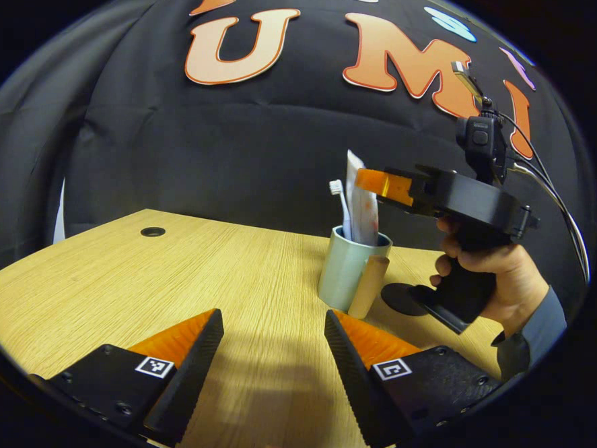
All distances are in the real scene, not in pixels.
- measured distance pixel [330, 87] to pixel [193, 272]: 0.493 m
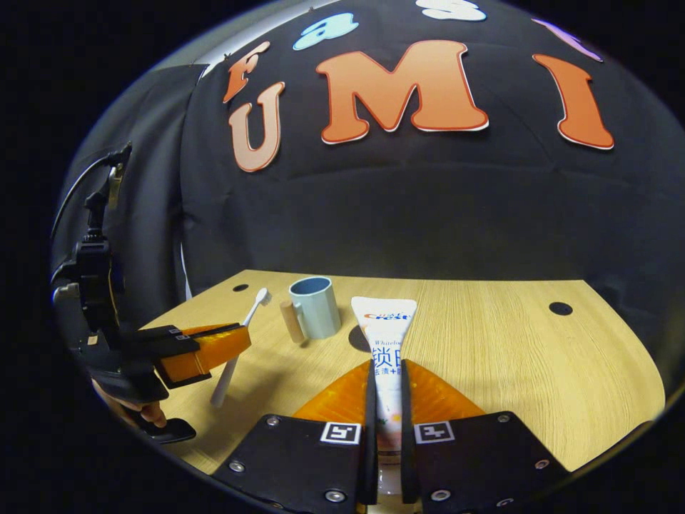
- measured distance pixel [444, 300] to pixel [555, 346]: 0.259 m
